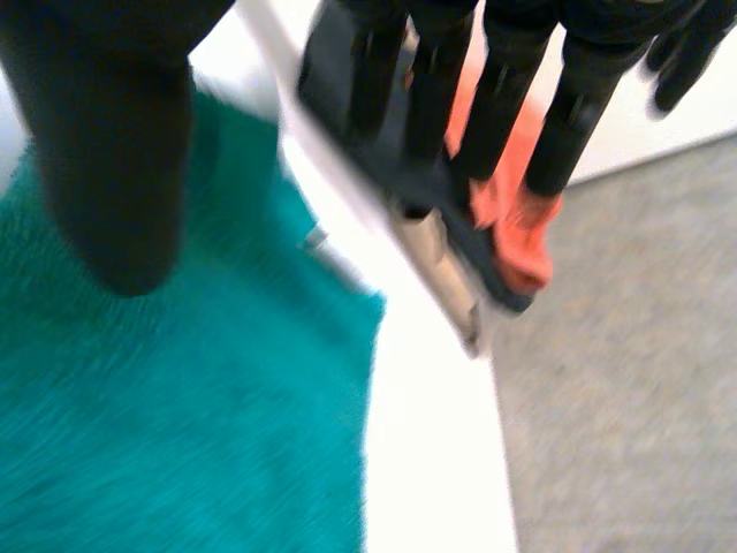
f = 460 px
<question>From the camera, how far is the spot at [506, 287]? Round it. Reply in plain English.</question>
<answer>That's 55 cm.</answer>
<question>What distance separates the spot at [601, 497] from the spot at [120, 135]? Round it. Reply in plain English.</question>
<answer>Around 66 cm, point to point.</answer>
<question>In three-dimensional space, how far apart are the spot at [700, 396] and the spot at [584, 469]? Round it. Reply in plain English.</question>
<answer>Straight line: 17 cm.</answer>
